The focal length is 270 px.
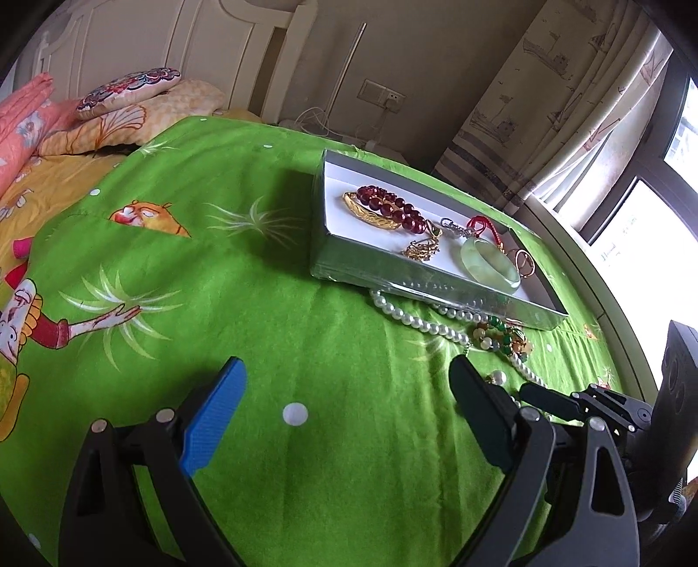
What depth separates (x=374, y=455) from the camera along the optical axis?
0.12 meters

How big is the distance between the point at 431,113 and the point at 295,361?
114.0 cm

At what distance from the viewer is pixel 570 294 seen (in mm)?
394

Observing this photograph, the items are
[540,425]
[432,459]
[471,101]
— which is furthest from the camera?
[471,101]

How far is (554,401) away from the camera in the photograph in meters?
0.14

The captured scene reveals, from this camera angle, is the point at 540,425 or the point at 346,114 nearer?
the point at 540,425

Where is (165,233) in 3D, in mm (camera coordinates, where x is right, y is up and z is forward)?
(-125, 37, 152)

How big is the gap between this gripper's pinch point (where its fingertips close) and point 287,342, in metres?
0.03

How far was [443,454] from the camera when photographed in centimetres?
12.5

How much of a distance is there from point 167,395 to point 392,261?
0.468 ft

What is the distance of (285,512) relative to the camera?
8.3 centimetres

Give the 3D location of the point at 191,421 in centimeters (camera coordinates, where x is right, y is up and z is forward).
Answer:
(-4.8, -4.1, 6.5)

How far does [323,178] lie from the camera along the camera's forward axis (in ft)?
0.65

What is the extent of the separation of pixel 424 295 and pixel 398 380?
0.06 meters

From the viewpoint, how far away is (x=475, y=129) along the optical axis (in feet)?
2.32

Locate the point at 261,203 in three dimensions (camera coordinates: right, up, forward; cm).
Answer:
(-7.3, 7.1, 21.0)

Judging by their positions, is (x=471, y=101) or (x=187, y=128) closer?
(x=187, y=128)

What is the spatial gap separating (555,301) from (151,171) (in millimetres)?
465

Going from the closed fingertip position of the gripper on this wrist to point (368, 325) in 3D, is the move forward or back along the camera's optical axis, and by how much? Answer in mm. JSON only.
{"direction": "forward", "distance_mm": 38}

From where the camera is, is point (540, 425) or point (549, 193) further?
point (549, 193)

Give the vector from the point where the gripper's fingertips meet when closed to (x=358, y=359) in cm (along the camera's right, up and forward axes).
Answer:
(0.7, -0.7, 2.0)

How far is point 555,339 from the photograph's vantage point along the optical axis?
25.6 cm

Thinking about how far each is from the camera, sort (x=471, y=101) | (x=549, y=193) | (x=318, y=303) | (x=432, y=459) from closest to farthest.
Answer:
1. (x=432, y=459)
2. (x=318, y=303)
3. (x=549, y=193)
4. (x=471, y=101)

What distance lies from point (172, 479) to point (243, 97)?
3.611ft

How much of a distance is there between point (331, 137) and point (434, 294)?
845mm

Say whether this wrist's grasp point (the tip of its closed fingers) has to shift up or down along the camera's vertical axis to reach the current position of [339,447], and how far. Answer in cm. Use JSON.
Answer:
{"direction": "down", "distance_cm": 4.2}

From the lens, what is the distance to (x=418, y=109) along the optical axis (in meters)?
0.89
